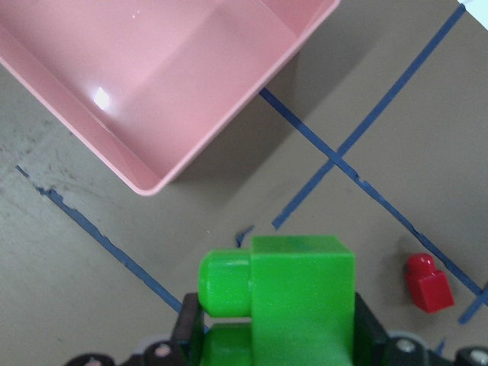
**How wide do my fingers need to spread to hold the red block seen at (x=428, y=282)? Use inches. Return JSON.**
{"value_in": 1.6}

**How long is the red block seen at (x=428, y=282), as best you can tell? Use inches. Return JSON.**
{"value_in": 2.4}

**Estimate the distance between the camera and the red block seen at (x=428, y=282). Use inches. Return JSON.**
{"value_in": 14.7}

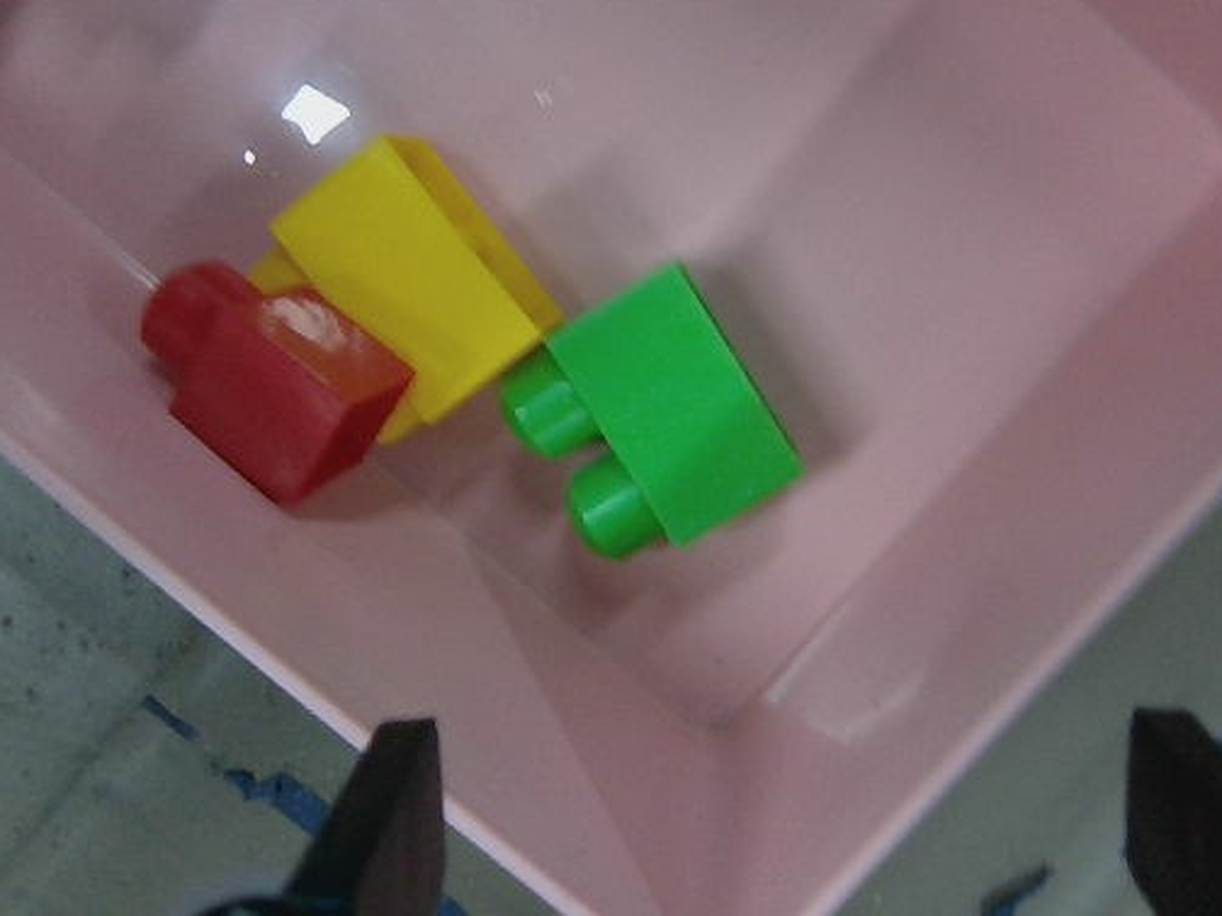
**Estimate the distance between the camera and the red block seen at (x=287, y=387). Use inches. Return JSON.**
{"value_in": 10.1}

